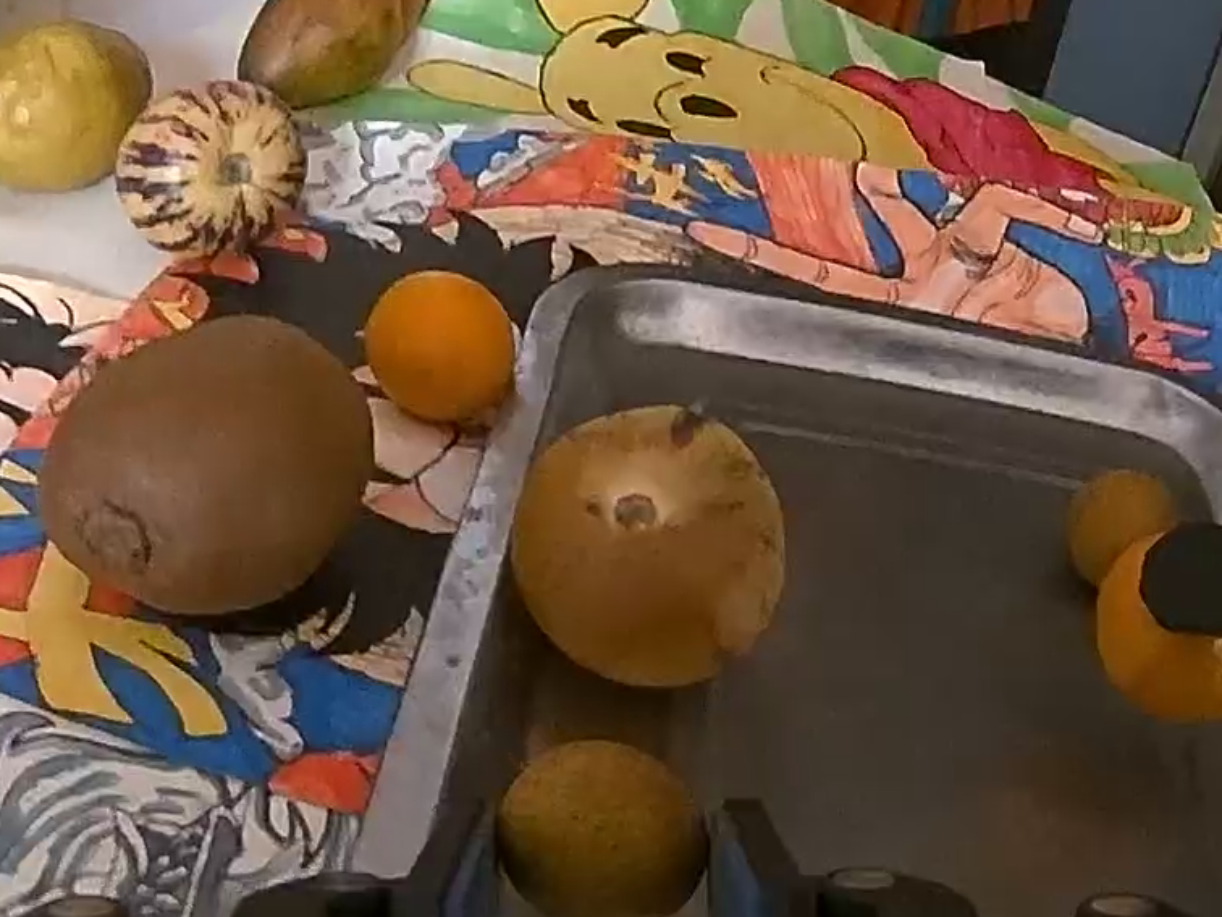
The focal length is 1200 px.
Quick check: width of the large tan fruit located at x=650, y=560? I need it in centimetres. 4.8 centimetres
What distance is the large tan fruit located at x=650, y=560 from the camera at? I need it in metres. 0.202 metres
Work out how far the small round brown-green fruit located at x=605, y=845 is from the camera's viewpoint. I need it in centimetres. 14.1 centimetres
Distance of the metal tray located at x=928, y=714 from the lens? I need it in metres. 0.227 metres
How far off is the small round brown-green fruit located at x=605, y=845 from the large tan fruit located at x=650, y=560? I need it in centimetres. 7.0 centimetres
